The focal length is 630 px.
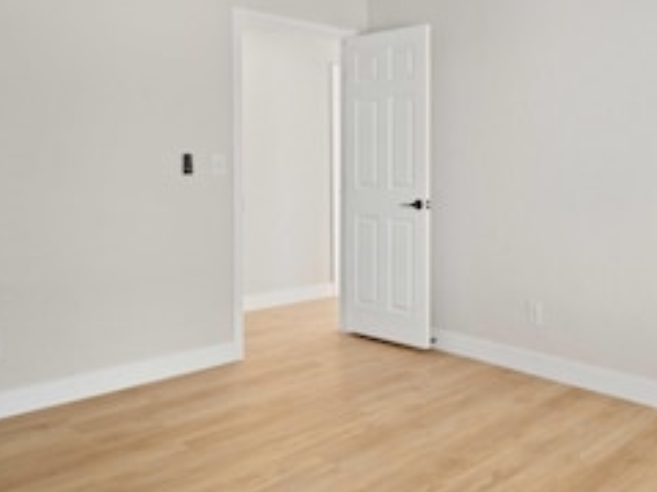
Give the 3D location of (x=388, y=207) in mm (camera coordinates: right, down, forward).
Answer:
(472, -280, 4408)

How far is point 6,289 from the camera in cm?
373

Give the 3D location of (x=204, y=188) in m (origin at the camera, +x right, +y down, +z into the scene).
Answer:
(-0.65, -0.38, 4.20)

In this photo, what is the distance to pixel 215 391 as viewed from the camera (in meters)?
3.83

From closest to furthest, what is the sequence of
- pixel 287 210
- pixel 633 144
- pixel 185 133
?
pixel 633 144 → pixel 185 133 → pixel 287 210

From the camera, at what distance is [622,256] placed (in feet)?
10.0

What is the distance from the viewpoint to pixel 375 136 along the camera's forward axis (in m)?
4.47

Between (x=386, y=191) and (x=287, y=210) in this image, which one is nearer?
(x=386, y=191)

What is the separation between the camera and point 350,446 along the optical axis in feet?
9.57

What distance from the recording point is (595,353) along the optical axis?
3.24 metres

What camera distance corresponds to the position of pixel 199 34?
159 inches

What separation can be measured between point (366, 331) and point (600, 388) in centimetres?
188

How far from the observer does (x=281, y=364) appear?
14.0 ft

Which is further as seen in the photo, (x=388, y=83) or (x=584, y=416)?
(x=388, y=83)

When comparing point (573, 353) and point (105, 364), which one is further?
point (105, 364)

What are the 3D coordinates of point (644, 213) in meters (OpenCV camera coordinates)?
(1.61, -0.16, 2.91)

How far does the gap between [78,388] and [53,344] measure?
0.27 meters

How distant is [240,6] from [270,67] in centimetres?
184

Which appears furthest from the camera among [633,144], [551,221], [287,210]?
[287,210]

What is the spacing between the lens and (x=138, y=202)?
402 cm

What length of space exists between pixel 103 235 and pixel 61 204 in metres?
0.25

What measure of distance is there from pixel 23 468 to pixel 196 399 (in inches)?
32.0

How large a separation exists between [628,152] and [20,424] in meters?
3.20
